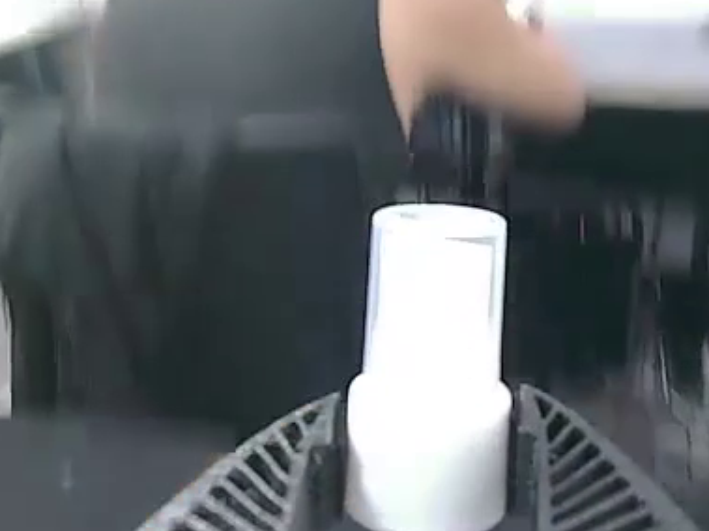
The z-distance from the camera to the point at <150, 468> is 581 mm.
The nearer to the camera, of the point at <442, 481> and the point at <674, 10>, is the point at <442, 481>.
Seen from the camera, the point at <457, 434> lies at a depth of 122 mm.
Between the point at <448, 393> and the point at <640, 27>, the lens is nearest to the point at <448, 393>.
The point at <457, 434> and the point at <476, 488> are 9 mm apart.
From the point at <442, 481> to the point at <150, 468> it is 492 mm.
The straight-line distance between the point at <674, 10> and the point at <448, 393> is 1567 mm.
